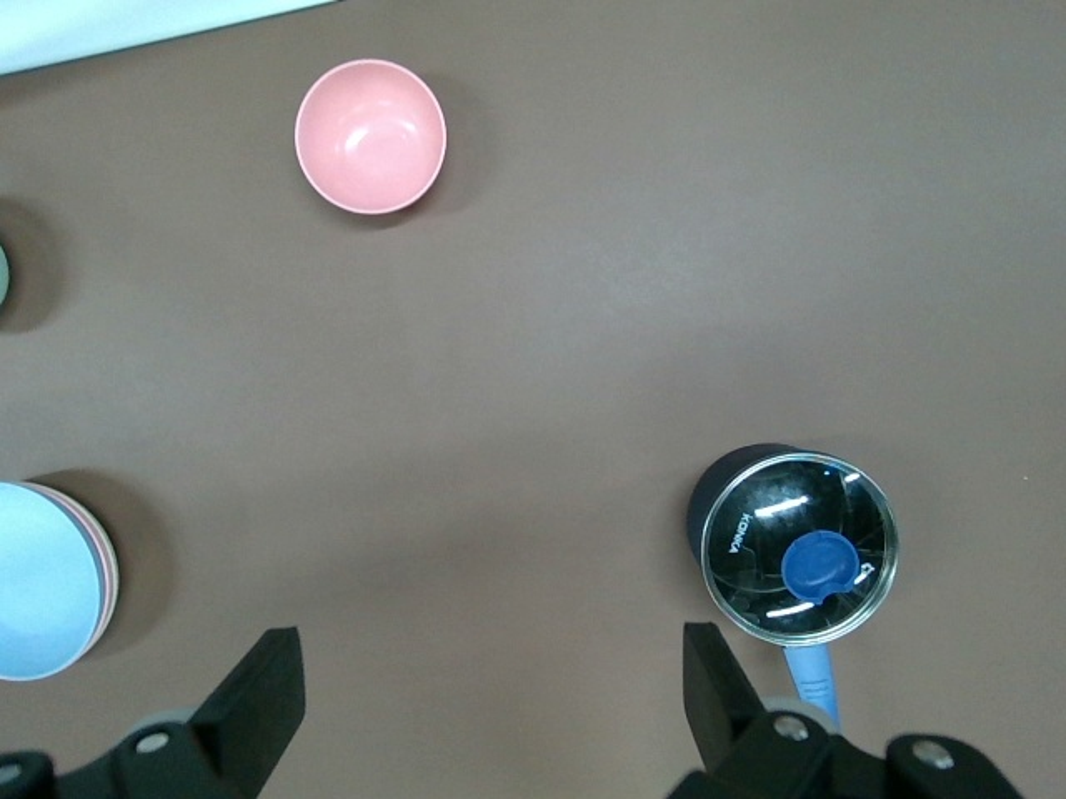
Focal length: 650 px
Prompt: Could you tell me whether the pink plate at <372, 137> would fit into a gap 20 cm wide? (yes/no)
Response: Yes

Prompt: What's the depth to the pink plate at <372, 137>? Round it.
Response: 61 cm

